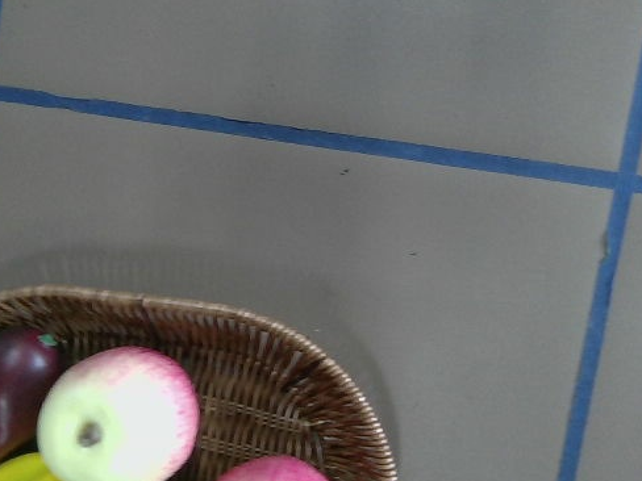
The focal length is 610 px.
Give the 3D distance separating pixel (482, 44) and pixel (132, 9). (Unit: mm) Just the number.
215
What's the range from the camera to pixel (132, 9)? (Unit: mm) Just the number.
377
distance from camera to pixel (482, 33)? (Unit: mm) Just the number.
358
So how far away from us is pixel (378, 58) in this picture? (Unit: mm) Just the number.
364
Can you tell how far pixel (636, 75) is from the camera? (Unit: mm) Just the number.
351
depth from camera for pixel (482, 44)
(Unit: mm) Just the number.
358
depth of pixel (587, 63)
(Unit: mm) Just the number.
353
